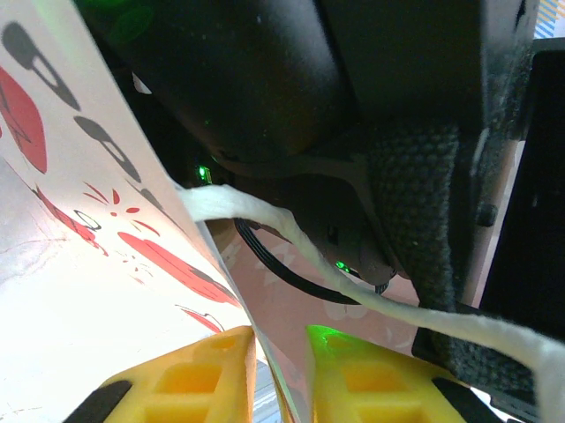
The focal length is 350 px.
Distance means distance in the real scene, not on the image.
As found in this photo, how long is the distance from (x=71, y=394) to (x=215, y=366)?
0.285 metres

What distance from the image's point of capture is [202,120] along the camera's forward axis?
6.6cm

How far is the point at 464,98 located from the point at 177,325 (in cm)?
34.3

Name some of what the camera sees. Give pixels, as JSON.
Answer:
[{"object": "white cord handle", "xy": [305, 246]}]

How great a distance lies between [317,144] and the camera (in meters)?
0.067

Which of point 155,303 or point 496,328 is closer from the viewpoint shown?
point 496,328

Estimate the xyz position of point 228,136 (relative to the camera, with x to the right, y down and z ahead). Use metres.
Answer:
(-0.010, -0.015, 0.068)

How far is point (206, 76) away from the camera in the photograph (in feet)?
0.185

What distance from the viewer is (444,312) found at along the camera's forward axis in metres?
0.064

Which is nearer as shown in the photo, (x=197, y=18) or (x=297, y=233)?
(x=197, y=18)

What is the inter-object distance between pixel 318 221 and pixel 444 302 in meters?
0.037

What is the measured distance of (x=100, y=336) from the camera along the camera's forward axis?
289 mm

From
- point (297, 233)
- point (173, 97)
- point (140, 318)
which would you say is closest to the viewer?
point (173, 97)

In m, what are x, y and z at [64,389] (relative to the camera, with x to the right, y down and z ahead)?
(-0.171, 0.141, 0.274)

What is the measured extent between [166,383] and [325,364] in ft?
0.102

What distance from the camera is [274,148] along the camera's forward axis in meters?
0.069

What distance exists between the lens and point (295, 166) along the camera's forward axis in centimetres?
7.3

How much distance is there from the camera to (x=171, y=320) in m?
0.335
